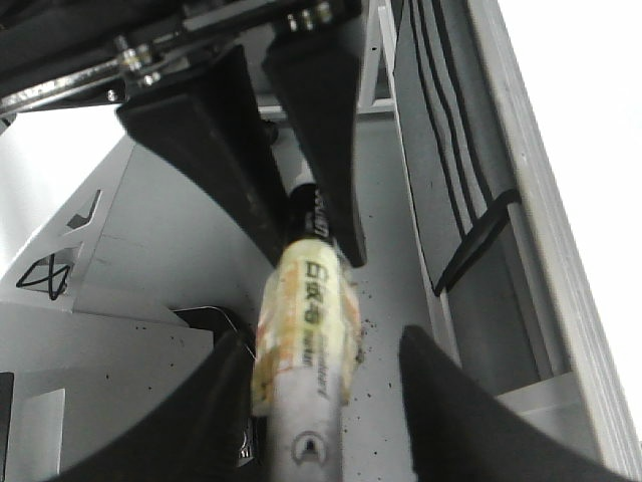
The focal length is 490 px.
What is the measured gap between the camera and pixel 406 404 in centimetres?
10.5

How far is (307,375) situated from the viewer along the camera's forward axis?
101 mm

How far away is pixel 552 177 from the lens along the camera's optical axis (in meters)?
0.286

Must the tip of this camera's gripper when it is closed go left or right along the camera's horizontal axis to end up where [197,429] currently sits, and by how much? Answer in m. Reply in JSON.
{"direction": "left", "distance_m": 0.020}

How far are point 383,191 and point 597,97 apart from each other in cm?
98.3

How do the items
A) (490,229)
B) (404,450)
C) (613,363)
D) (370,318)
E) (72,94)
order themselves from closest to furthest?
1. (72,94)
2. (613,363)
3. (490,229)
4. (404,450)
5. (370,318)

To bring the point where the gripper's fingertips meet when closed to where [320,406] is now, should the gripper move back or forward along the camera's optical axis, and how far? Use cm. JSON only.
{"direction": "back", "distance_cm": 2.1}

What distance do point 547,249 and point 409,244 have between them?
3.007 feet

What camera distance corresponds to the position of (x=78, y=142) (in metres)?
0.443

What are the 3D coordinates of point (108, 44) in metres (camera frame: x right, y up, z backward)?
(-0.049, 0.042, -0.112)

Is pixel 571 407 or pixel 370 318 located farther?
pixel 370 318

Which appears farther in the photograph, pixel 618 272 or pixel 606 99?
pixel 606 99

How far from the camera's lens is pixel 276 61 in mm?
107

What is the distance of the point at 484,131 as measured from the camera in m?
0.433

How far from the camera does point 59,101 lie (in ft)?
0.424

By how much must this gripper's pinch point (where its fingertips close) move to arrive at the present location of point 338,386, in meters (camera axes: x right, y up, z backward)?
(0.002, -0.001, 0.014)

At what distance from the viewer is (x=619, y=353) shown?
242 millimetres

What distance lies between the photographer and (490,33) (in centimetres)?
33.7

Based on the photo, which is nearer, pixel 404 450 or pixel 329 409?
pixel 329 409

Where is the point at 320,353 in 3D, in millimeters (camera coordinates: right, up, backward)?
(-1, -26, -105)

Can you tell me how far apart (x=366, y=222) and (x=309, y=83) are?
43.94 inches

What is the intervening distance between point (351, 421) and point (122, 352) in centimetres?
55.7

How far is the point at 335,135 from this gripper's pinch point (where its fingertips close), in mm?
55

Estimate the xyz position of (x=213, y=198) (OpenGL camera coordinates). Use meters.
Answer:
(-0.030, 0.009, -0.130)

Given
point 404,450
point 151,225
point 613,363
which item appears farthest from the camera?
point 151,225

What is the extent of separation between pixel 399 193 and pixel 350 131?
1.150m

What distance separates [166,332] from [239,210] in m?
0.672
